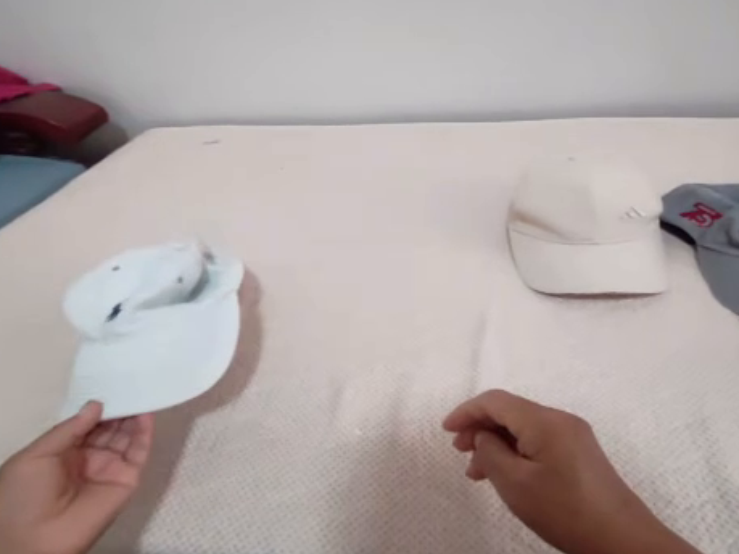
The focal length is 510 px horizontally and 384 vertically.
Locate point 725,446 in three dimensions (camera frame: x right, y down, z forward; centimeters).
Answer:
(26.4, 16.4, 39.5)

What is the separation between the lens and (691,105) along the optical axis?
783mm

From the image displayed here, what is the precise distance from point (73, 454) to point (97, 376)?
0.068m

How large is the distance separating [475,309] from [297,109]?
0.668m

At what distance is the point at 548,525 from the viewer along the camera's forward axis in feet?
0.901

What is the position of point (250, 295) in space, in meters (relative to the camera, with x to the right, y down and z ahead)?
(-0.132, 0.023, 0.586)

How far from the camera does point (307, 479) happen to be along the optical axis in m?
0.416

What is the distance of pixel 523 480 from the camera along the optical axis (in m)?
0.283

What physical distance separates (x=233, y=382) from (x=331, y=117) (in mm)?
688

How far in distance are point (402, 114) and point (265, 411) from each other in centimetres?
70.8

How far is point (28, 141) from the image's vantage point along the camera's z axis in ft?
3.046

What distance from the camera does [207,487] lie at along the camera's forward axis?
1.379 feet

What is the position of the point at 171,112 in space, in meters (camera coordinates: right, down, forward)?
(-0.388, -0.433, 0.964)

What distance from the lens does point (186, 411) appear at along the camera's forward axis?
47.4 cm

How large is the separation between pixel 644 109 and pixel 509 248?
500 mm

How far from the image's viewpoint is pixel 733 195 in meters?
0.585

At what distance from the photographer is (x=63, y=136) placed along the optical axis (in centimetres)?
91.6

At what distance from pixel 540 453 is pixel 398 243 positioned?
0.396m

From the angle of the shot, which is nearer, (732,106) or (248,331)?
(248,331)
